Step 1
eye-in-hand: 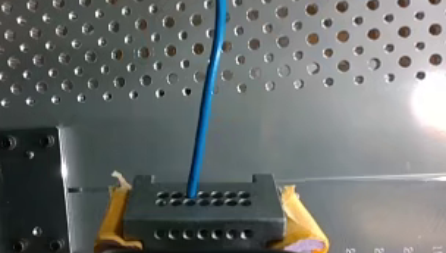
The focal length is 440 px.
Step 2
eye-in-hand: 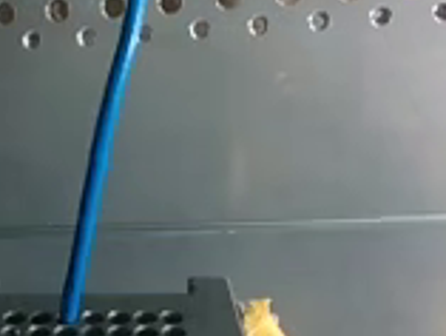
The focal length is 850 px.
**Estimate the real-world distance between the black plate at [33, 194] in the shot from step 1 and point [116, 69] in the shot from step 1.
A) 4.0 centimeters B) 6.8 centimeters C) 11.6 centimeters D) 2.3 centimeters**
C

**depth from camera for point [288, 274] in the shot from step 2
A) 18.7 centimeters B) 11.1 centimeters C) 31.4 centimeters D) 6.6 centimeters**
C

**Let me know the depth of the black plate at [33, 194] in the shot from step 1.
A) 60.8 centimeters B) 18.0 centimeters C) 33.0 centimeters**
C

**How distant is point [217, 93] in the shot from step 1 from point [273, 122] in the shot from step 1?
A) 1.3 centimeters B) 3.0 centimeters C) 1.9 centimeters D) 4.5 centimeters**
D

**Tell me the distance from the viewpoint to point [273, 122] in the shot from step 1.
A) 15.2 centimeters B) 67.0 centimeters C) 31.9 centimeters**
C

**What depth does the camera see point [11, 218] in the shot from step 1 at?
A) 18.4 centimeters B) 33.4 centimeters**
B

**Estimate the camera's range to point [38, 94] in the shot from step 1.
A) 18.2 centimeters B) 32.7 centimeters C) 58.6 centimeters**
B

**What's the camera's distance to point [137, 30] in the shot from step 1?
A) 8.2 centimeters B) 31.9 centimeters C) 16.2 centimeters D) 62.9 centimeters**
B

